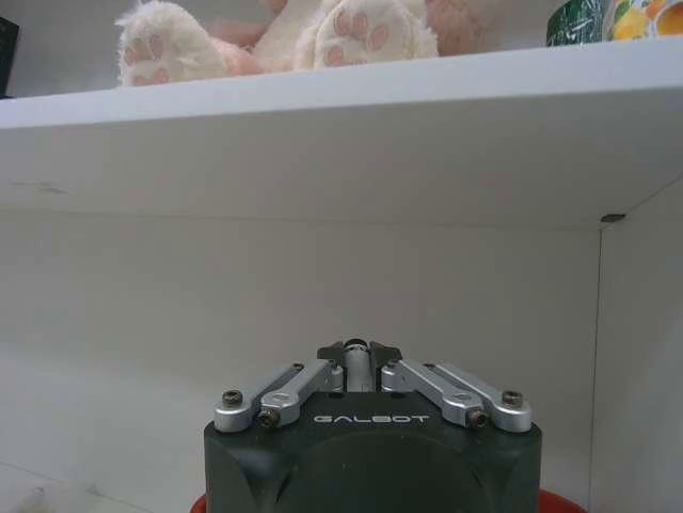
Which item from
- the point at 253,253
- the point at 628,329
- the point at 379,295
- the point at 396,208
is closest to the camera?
the point at 628,329

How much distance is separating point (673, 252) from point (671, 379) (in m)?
0.064

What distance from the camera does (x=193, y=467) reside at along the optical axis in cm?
44.0

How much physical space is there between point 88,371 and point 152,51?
1.378 feet

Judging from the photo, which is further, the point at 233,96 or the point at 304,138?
the point at 304,138

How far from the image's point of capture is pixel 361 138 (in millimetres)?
198

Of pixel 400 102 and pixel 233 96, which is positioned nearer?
pixel 400 102

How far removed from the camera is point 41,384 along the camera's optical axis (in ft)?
1.721

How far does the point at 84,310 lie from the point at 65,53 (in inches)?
14.33

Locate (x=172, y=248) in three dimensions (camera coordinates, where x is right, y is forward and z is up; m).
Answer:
(-0.189, 0.482, 0.013)

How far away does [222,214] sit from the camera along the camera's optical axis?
436mm

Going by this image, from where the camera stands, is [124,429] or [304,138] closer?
[304,138]

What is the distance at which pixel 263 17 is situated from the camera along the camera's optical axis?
1.558 feet

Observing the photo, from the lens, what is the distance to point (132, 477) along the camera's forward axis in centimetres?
46.4

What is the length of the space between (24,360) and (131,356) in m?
0.179

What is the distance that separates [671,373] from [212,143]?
262 millimetres

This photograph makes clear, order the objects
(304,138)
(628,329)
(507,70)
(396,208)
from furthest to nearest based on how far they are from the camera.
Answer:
(396,208) > (628,329) > (304,138) > (507,70)

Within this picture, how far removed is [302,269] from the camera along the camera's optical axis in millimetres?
426

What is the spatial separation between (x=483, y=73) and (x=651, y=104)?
5.7 cm

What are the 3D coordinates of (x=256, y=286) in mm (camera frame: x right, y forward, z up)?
(-84, 441, -28)

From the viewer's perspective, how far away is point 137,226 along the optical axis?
502mm

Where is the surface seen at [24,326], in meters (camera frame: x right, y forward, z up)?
(-0.412, 0.547, -0.088)

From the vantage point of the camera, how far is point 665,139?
0.168m
